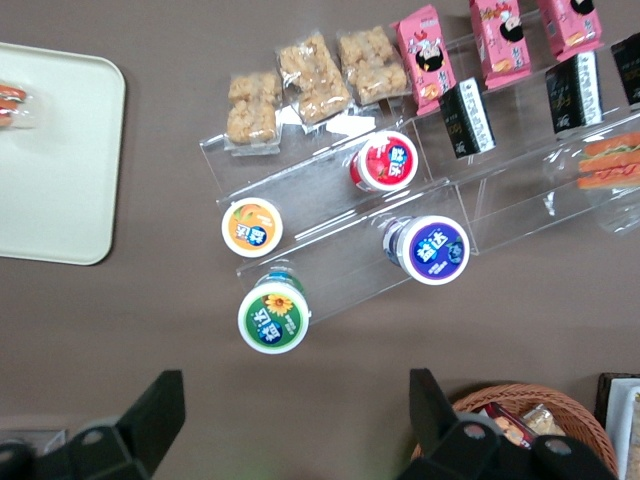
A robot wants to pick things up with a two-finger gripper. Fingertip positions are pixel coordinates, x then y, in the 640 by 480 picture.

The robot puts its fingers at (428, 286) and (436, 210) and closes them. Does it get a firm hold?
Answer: Yes

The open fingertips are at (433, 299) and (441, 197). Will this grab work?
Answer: Yes

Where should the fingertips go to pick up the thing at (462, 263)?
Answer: [[411, 289], [435, 205]]

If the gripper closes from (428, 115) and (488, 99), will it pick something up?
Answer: Yes

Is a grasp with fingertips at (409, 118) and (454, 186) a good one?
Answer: No

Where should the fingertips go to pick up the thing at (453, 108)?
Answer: [[432, 137], [491, 108]]

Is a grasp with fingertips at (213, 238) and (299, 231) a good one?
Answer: Yes

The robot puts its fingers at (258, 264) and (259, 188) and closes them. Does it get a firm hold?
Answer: No

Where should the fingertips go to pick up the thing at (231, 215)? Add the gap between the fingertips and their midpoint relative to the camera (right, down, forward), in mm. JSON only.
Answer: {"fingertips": [[222, 247], [284, 199]], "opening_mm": 78, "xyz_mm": [-70, -17, 381]}

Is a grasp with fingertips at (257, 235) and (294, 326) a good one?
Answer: No

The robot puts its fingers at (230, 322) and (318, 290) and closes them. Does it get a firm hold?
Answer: Yes

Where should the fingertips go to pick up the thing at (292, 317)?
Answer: [[231, 300], [318, 319]]

